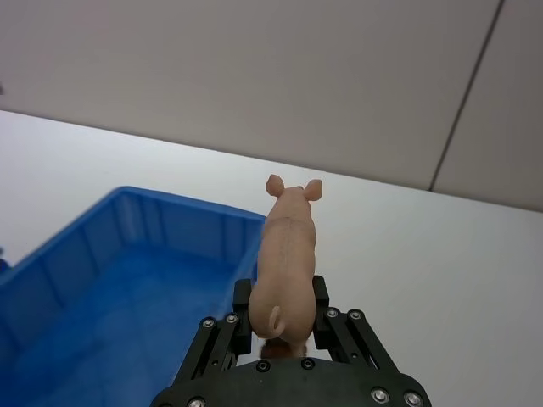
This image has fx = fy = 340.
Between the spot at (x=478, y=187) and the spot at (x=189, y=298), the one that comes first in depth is the spot at (x=189, y=298).
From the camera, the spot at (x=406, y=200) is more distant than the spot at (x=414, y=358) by 20.8 centimeters.
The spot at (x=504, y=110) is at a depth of 45.1 centimeters.
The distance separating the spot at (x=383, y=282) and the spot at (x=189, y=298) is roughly 21.1 centimeters.
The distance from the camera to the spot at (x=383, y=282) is 37.3 centimeters.
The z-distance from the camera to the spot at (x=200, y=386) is 10.4 centimeters.
